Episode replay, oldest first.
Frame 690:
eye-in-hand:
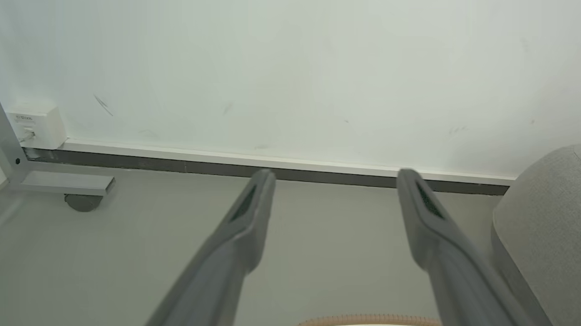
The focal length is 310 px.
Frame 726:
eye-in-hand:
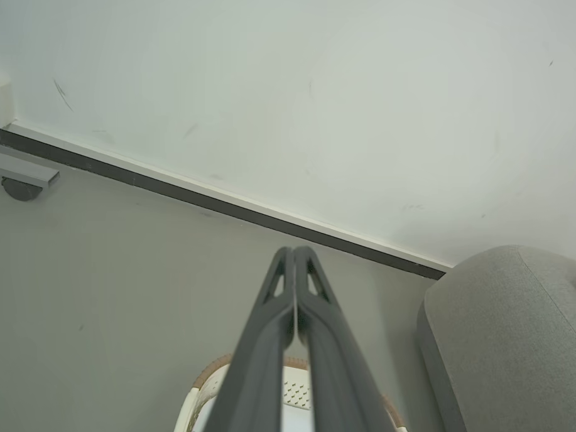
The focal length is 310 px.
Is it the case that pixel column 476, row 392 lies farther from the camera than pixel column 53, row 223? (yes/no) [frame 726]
No

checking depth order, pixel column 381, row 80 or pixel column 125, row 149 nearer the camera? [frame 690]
Pixel column 381, row 80

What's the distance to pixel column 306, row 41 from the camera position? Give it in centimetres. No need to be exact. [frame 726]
Roughly 57 centimetres

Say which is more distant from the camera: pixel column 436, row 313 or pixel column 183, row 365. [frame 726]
Pixel column 436, row 313

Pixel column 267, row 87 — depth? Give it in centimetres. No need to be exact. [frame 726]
Roughly 62 centimetres

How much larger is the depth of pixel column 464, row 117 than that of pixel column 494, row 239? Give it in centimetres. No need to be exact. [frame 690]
Roughly 9 centimetres

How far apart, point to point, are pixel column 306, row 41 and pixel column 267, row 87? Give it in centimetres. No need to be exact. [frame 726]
Roughly 11 centimetres

